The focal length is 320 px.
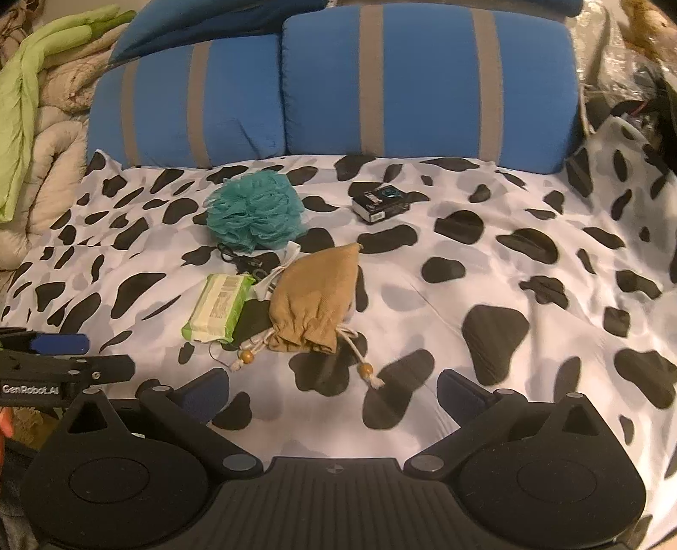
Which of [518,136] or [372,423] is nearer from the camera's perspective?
[372,423]

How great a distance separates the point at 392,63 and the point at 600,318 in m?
0.521

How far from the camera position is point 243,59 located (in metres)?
0.558

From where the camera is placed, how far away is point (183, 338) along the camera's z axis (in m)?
0.317

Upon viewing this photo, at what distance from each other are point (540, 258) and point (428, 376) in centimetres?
22.6

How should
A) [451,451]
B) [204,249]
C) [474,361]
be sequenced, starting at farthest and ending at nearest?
1. [204,249]
2. [474,361]
3. [451,451]

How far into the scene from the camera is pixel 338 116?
1.860 ft

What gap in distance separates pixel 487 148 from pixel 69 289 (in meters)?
0.793

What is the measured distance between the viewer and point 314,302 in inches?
12.09

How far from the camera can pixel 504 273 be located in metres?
0.339

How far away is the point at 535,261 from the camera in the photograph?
0.346 metres

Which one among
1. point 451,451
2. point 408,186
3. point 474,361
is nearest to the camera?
point 451,451

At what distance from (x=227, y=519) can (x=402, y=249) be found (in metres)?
0.362

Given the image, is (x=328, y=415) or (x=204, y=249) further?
(x=204, y=249)

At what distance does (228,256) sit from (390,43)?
471 mm

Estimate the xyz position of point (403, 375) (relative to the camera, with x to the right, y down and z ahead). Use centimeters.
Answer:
(5.7, 8.6, 26.5)

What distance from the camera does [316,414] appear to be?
9.77 inches

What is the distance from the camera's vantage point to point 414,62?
474 millimetres

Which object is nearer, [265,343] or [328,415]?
[328,415]

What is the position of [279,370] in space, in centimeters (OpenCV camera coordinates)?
(-5.5, 8.7, 28.2)

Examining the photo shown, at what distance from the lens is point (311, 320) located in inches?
11.47

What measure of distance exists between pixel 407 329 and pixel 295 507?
27.1cm

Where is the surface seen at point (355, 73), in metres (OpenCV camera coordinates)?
(0.033, -0.377, 0.513)
